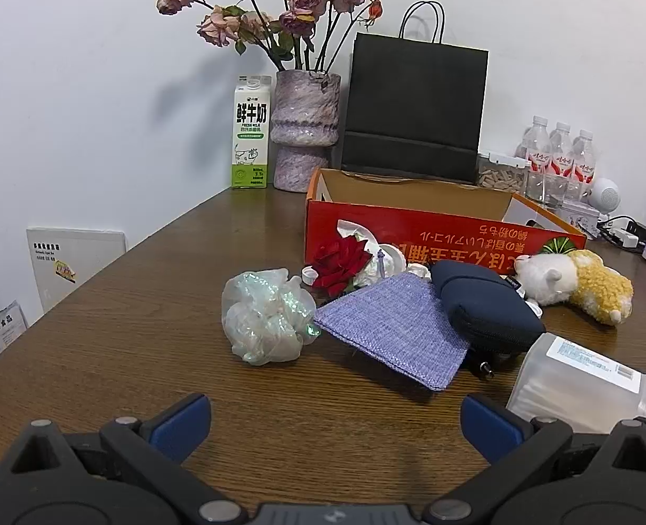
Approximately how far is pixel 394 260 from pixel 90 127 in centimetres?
95.4

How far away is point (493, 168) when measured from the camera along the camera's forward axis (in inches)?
27.94

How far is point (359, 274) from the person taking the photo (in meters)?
0.35

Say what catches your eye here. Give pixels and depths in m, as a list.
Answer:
- crumpled iridescent bag [265, 316]: 0.240 m
- purple cloth pouch [395, 326]: 0.267 m
- navy zip case [484, 307]: 0.246 m
- black paper bag [413, 107]: 0.696 m
- milk carton [250, 134]: 0.764 m

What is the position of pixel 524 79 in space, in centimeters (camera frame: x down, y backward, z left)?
(-42.2, -73.2, -44.2)

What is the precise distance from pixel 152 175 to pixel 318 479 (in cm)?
93.1

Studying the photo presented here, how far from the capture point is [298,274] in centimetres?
41.0

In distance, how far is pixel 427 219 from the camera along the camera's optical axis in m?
0.40

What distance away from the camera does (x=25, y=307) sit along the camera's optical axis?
3.797 feet

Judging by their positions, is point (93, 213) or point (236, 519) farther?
point (93, 213)

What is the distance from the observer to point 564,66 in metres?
0.70

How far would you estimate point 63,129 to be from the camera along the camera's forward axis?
90.5 centimetres

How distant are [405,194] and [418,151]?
155 millimetres

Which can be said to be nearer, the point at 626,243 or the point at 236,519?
the point at 236,519

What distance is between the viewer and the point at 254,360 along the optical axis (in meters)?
0.25

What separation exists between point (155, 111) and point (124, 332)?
0.77m

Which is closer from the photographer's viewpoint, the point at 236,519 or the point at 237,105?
the point at 236,519

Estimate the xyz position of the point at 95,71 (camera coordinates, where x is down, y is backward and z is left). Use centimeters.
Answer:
(-52.7, -84.0, 61.2)
